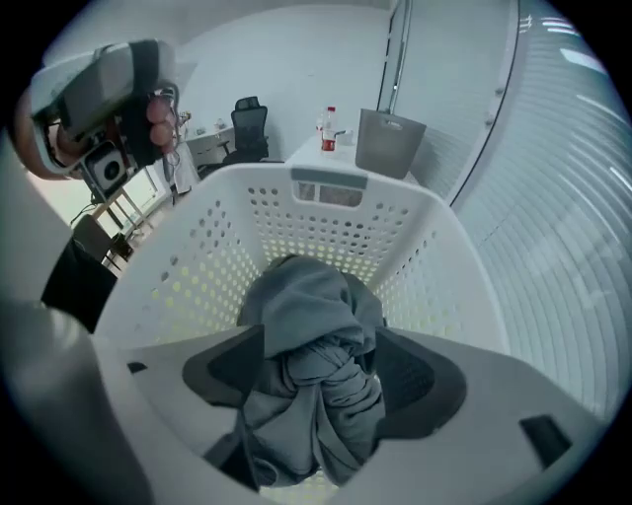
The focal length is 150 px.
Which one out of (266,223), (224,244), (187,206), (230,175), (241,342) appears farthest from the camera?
(266,223)

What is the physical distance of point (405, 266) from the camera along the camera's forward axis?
0.604 ft

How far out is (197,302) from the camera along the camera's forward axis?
0.130 metres

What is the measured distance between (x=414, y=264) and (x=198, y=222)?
24.3 centimetres

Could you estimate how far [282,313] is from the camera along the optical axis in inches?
5.93

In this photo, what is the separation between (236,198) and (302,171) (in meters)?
0.089

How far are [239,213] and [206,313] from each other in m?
0.129

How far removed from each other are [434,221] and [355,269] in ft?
0.445

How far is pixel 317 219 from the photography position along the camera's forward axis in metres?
0.182

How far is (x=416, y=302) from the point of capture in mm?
150

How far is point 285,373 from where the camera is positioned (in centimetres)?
12.5

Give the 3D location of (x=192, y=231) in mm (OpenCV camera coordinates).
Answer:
(-120, -22, 117)

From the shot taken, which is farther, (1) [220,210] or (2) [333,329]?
(1) [220,210]

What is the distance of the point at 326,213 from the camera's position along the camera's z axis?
17.4 cm

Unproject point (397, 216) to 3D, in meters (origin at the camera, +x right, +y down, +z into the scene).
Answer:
(0.091, -0.044, 0.158)

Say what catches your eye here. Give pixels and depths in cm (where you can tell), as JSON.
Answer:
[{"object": "bunched grey garment", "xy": [306, 306]}, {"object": "white basket", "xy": [325, 221], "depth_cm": 18.3}]

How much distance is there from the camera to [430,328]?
0.116 m

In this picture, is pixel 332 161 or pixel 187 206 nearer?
pixel 187 206
